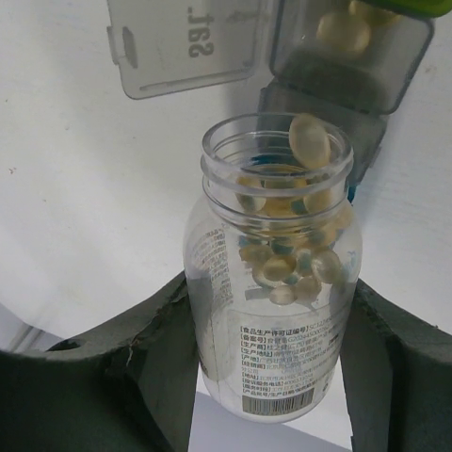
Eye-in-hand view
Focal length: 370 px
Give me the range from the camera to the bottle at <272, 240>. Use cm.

It's about 8.9 cm away.

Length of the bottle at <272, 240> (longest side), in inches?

3.8 in or so.

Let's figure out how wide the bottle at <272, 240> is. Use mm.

Close to 49 mm.

